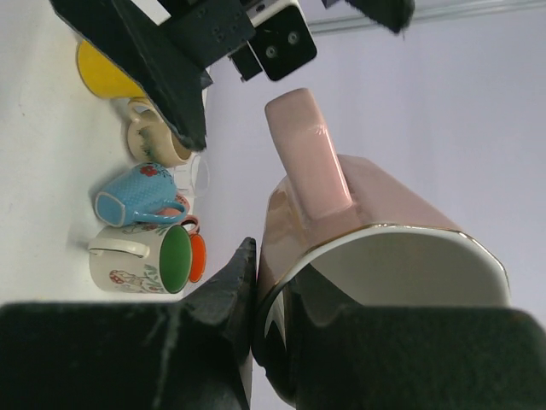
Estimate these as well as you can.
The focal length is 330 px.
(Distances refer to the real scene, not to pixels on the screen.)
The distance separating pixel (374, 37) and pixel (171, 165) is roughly 67 cm.
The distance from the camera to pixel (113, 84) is 46 cm.
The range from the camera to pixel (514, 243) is 67 cm.
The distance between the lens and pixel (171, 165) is 56 cm.
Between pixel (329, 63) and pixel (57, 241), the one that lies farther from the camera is pixel (329, 63).
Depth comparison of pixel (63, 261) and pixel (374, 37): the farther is pixel (374, 37).
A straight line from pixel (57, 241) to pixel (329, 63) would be 76 cm long.
